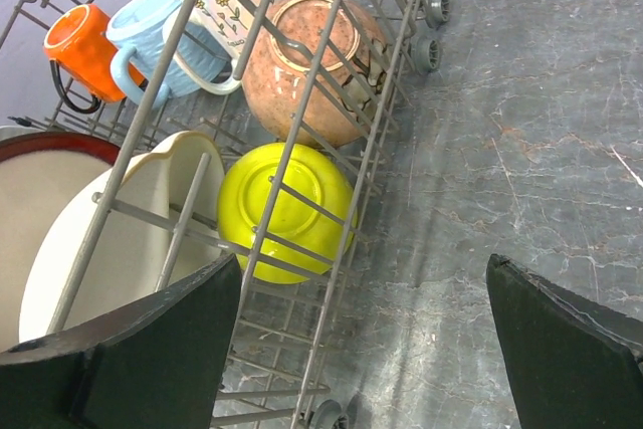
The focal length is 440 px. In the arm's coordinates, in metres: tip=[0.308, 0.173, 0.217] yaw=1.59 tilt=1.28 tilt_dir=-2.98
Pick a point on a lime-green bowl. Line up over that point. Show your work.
Lime-green bowl: pixel (314, 178)
Where the gripper would land: (484, 327)
Offset right in the picture ≈ -0.087 m
Offset up in the picture ≈ 0.095 m
Picture right, in the arm's axes = (cos(yaw), sin(yaw)) = (cos(1.59), sin(1.59)) = (-0.019, 1.000)
Picture up, in the arm's axes = (-sin(yaw), cos(yaw)) = (-1.000, -0.019)
Move = offset right * picture right + offset up * picture up = -0.087 * (-0.019, 1.000) + 0.095 * (-1.000, -0.019) = (-0.093, -0.089) m
Goal = tip + move = (0.308, 0.173) + (-0.093, -0.089) = (0.215, 0.084) m
Length of the move = sqrt((-0.093)^2 + (-0.089)^2) = 0.129 m
Lined up before moving (within 0.02 m)? 0.129 >= 0.02, so no
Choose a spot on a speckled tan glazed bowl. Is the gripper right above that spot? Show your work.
Speckled tan glazed bowl: pixel (273, 78)
Where the gripper would land: (484, 327)
Offset right in the picture ≈ -0.111 m
Offset up in the picture ≈ 0.170 m
Picture right, in the arm's axes = (cos(yaw), sin(yaw)) = (cos(1.59), sin(1.59)) = (-0.019, 1.000)
Picture up, in the arm's axes = (-sin(yaw), cos(yaw)) = (-1.000, -0.019)
Move = offset right * picture right + offset up * picture up = -0.111 * (-0.019, 1.000) + 0.170 * (-1.000, -0.019) = (-0.168, -0.114) m
Goal = tip + move = (0.308, 0.173) + (-0.168, -0.114) = (0.140, 0.059) m
Length of the move = sqrt((-0.168)^2 + (-0.114)^2) = 0.203 m
Lined up (within 0.02 m)? 0.203 >= 0.02, so no
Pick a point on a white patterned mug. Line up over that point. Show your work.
White patterned mug: pixel (220, 13)
Where the gripper would land: (484, 327)
Offset right in the picture ≈ -0.168 m
Offset up in the picture ≈ 0.252 m
Picture right, in the arm's axes = (cos(yaw), sin(yaw)) = (cos(1.59), sin(1.59)) = (-0.019, 1.000)
Picture up, in the arm's axes = (-sin(yaw), cos(yaw)) = (-1.000, -0.019)
Move = offset right * picture right + offset up * picture up = -0.168 * (-0.019, 1.000) + 0.252 * (-1.000, -0.019) = (-0.249, -0.173) m
Goal = tip + move = (0.308, 0.173) + (-0.249, -0.173) = (0.059, 0.000) m
Length of the move = sqrt((-0.249)^2 + (-0.173)^2) = 0.303 m
Lined up before moving (within 0.02 m)? 0.303 >= 0.02, so no
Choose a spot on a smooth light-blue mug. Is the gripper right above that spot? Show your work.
Smooth light-blue mug: pixel (134, 30)
Where the gripper would land: (484, 327)
Offset right in the picture ≈ -0.287 m
Offset up in the picture ≈ 0.286 m
Picture right, in the arm's axes = (cos(yaw), sin(yaw)) = (cos(1.59), sin(1.59)) = (-0.019, 1.000)
Picture up, in the arm's axes = (-sin(yaw), cos(yaw)) = (-1.000, -0.019)
Move = offset right * picture right + offset up * picture up = -0.287 * (-0.019, 1.000) + 0.286 * (-1.000, -0.019) = (-0.281, -0.292) m
Goal = tip + move = (0.308, 0.173) + (-0.281, -0.292) = (0.027, -0.119) m
Length of the move = sqrt((-0.281)^2 + (-0.292)^2) = 0.405 m
Lined up (within 0.02 m)? 0.405 >= 0.02, so no
